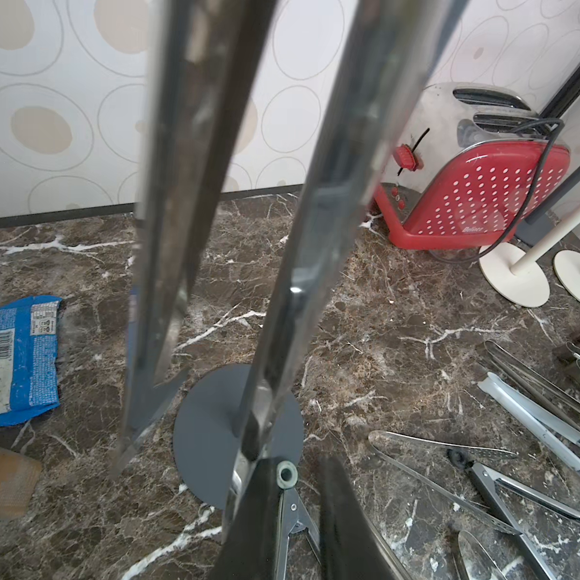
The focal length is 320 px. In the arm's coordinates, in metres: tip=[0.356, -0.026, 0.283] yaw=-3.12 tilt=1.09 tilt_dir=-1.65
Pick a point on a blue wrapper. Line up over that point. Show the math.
Blue wrapper: at (22, 358)
Spot straight below the gripper: (241, 515)
Offset right in the image ≈ -0.235 m
Offset up in the image ≈ 0.122 m
Image right, in the arm's axes = (cos(yaw), sin(yaw)) = (cos(-3.12), sin(-3.12)) = (-1.000, -0.022)
Image up, in the arm's axes = (-sin(yaw), cos(yaw)) = (0.022, -1.000)
Move = offset right · image right + offset up · image up = -0.235 · (-1.000, -0.022) + 0.122 · (0.022, -1.000) = (0.238, -0.117) m
Target = tip + move = (0.356, -0.026) + (0.238, -0.117) = (0.594, -0.143) m
Distance to move = √(0.238² + (-0.117)²) = 0.265 m
Lined up before moving (within 0.02 m)? 0.265 ≥ 0.02, so no
